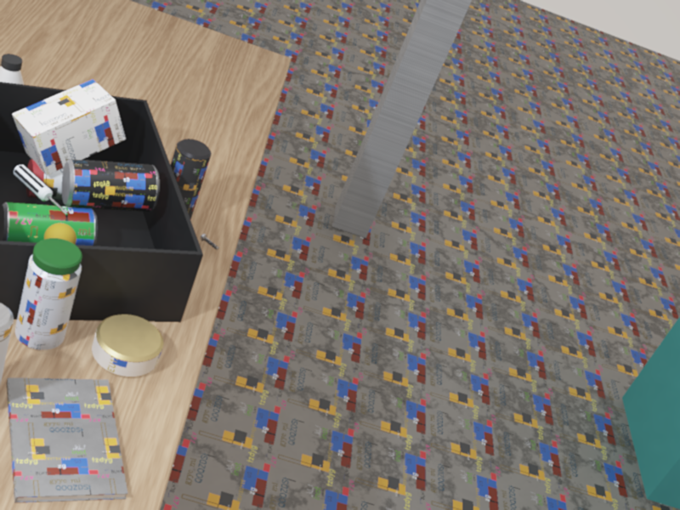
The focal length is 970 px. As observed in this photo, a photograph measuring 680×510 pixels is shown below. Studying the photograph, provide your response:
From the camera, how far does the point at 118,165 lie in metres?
1.34

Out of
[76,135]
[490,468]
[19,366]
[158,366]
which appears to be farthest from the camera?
[490,468]

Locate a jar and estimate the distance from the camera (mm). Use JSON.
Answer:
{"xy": [48, 293], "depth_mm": 1139}

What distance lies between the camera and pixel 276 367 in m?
2.42

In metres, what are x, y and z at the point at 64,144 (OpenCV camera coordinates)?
(-0.389, -0.155, 1.374)

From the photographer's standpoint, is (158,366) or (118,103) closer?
(158,366)

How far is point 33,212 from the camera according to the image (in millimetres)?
1294

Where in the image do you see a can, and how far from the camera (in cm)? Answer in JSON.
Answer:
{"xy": [110, 185], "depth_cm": 131.8}

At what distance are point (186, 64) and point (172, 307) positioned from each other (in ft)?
2.56

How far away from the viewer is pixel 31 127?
4.424ft

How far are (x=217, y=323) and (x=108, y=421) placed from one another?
4.404ft

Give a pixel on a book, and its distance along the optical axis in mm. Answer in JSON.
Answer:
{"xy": [64, 440], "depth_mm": 1089}

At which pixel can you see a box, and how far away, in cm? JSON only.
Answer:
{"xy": [70, 126], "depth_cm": 136.3}

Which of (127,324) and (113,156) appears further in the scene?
(113,156)

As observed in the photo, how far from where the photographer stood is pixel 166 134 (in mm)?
1698

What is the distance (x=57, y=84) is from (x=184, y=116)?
0.23 meters

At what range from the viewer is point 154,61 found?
1.90 m

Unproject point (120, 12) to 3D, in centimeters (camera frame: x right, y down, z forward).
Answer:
(-45.6, -50.3, 201.7)

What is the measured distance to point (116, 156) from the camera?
156.6 cm

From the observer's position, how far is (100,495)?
1054 mm

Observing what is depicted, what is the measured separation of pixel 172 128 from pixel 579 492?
55.47 inches
